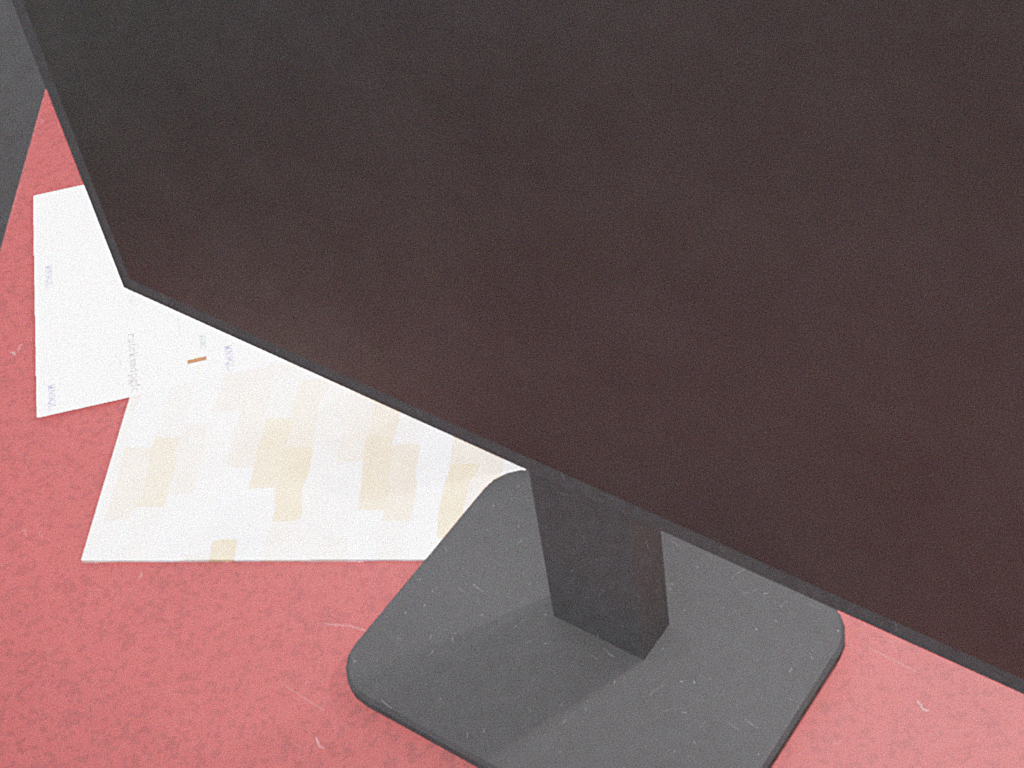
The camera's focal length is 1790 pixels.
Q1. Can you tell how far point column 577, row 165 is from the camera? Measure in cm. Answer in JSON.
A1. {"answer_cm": 65.2}

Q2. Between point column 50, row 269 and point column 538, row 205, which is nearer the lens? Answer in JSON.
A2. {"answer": "point column 538, row 205"}

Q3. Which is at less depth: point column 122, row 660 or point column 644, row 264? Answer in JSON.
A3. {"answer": "point column 644, row 264"}

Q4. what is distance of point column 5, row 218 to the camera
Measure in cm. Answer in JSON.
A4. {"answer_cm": 240.7}

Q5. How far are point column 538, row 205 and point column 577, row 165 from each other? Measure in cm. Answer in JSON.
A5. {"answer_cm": 3.5}

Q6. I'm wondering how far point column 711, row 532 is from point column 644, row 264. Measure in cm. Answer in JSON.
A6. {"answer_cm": 15.2}

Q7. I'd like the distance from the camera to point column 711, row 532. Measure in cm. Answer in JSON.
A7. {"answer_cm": 76.9}

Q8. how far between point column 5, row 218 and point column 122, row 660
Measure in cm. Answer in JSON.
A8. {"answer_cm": 156.7}

